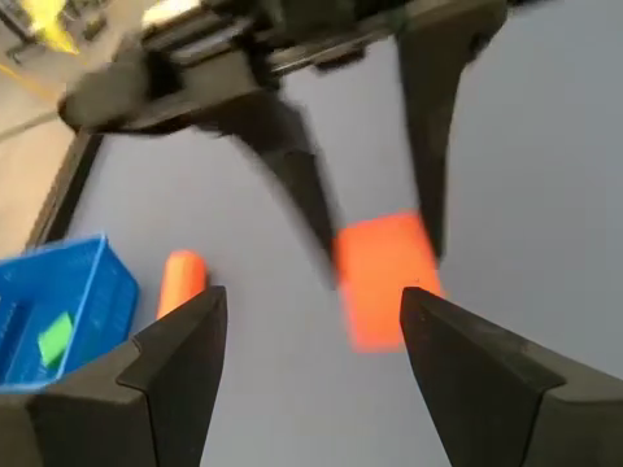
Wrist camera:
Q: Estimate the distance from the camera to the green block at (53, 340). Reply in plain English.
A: Somewhere near 29.4 cm.
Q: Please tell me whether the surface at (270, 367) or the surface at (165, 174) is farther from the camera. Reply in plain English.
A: The surface at (165, 174), it's more distant.
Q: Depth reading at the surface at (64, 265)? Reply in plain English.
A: 32.7 cm.
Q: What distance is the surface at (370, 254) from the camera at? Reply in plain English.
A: The depth is 15.7 cm.
